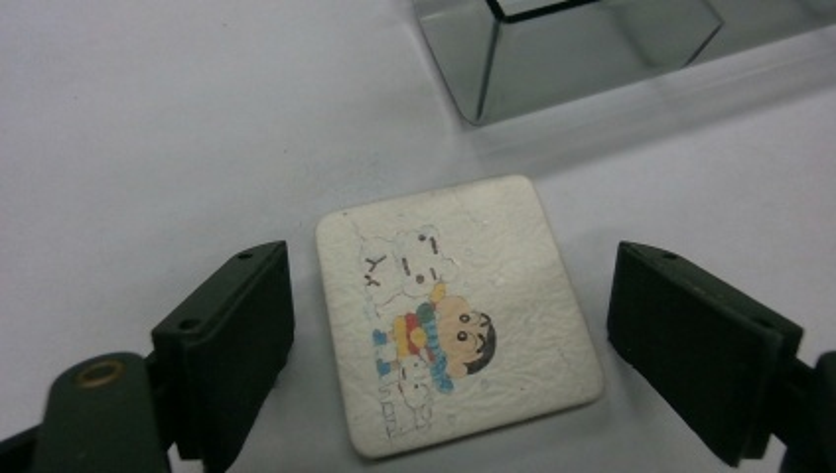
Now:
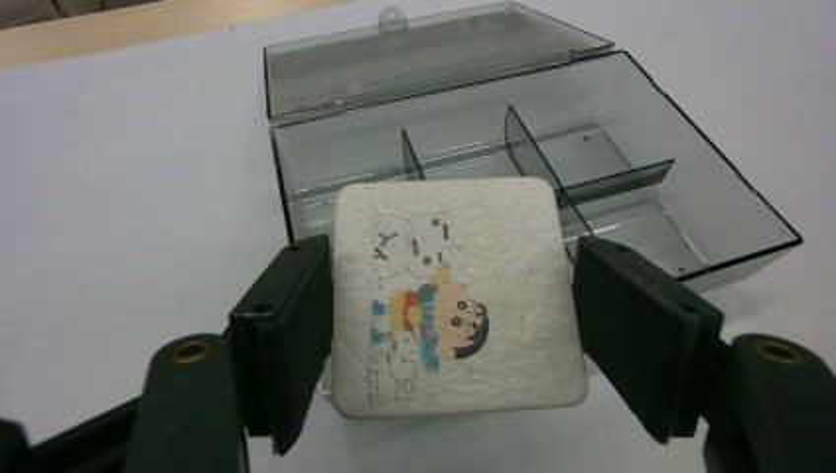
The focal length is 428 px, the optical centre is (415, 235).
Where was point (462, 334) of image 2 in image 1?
moved
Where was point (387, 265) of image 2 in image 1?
moved
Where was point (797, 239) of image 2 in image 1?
out of view
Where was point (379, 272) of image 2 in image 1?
moved
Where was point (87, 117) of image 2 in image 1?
out of view
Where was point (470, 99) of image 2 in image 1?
out of view
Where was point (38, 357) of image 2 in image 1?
[38, 93]
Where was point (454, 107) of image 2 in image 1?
out of view
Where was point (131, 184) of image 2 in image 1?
out of view
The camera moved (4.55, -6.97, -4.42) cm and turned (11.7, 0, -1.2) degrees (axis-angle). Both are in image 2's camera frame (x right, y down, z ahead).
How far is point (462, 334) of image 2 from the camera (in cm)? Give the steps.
Same point in image 1: it moved, so can't triangulate
Depth by eye ≈ 8.7 cm
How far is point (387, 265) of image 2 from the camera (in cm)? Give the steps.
Same point in image 1: it moved, so can't triangulate
Depth by eye ≈ 9.1 cm
